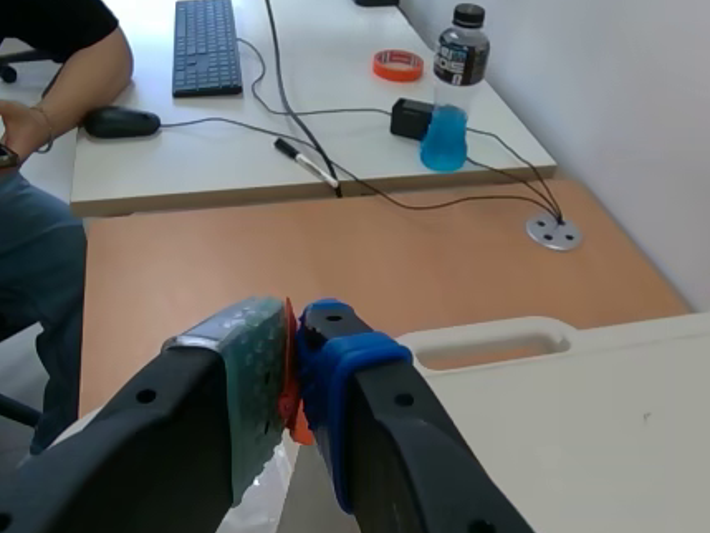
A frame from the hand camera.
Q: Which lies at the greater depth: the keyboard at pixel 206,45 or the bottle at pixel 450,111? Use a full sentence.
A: Between the keyboard at pixel 206,45 and the bottle at pixel 450,111, the more distant from the lens is the keyboard.
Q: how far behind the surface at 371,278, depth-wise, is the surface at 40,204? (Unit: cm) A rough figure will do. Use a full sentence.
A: With the surface at 371,278 set to zero depth, the surface at 40,204 sits at 30 cm.
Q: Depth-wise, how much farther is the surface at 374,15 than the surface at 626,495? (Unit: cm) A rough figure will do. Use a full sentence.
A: How much farther the surface at 374,15 is than the surface at 626,495 from the camera: 105 cm.
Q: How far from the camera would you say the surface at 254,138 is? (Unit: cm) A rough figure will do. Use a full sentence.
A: In camera coordinates, the surface at 254,138 has a depth of 97 cm.
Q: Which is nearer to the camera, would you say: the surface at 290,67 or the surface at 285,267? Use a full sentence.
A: The nearer to the camera, of the surface at 290,67 and the surface at 285,267, is the surface at 285,267.
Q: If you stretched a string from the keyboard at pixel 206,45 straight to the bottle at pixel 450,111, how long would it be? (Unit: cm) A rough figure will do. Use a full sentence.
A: A string stretched from the keyboard at pixel 206,45 to the bottle at pixel 450,111 would measure 51 cm.
